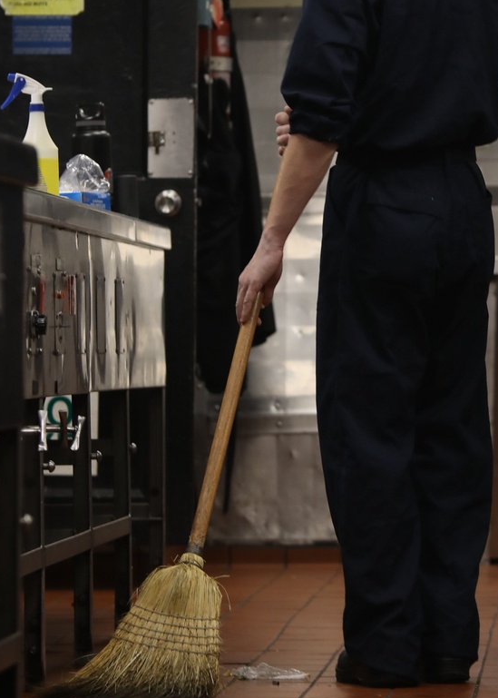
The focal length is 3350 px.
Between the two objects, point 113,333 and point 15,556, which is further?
point 113,333

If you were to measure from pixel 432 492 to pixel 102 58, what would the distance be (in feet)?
12.2

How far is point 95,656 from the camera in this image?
6.62m

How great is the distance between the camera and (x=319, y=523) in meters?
11.3

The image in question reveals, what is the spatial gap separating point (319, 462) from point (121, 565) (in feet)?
11.8

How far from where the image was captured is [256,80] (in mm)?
11889

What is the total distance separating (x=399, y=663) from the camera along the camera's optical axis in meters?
6.66

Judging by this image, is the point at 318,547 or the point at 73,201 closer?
the point at 73,201

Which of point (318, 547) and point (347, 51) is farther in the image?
point (318, 547)

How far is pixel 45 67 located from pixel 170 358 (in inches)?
38.8

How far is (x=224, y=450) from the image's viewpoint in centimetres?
696

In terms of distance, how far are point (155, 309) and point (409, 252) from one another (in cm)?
201

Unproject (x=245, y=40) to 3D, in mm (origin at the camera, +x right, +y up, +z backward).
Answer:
(-13, 1100, -11928)

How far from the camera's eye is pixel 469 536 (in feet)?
22.6

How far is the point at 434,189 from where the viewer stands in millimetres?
6643

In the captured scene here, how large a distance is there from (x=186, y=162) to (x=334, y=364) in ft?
11.5

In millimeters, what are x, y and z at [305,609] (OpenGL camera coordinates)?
(152, -702, -9018)

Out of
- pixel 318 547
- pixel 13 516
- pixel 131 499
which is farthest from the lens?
pixel 318 547

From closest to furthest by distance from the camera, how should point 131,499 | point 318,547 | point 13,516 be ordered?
point 13,516, point 131,499, point 318,547

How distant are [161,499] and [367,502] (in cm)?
188

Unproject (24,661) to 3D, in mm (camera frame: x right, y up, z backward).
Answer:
(-451, -628, -6732)

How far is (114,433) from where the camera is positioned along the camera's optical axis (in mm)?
7744

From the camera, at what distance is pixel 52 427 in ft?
25.0
